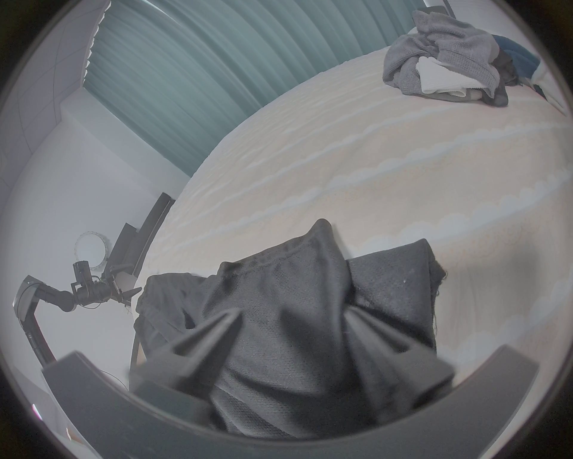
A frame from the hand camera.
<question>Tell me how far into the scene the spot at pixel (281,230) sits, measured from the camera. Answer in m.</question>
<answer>Roughly 0.164 metres from the viewpoint.</answer>
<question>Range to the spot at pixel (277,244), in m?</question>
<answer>Close to 0.155 metres.</answer>
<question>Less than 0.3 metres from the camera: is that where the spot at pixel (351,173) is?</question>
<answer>yes</answer>
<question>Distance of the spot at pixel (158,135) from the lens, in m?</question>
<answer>1.487 metres from the camera.</answer>
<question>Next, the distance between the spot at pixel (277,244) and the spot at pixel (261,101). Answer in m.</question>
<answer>Looks like 1.548 metres.</answer>
